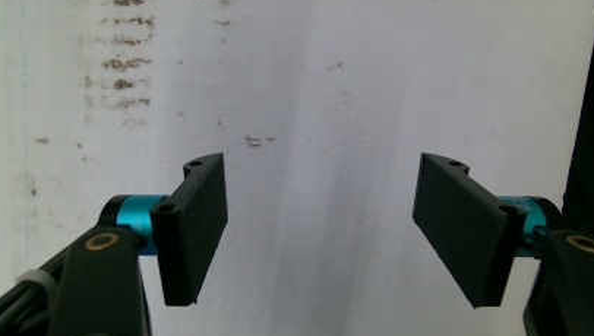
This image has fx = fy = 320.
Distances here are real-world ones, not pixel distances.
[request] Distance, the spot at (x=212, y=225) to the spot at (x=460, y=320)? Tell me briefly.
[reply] Just about 150 millimetres.
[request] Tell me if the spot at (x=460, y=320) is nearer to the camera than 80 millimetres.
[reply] Nope.
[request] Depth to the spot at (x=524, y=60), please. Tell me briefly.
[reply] Looks like 158 millimetres.
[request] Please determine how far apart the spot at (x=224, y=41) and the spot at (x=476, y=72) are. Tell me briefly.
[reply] approx 131 millimetres
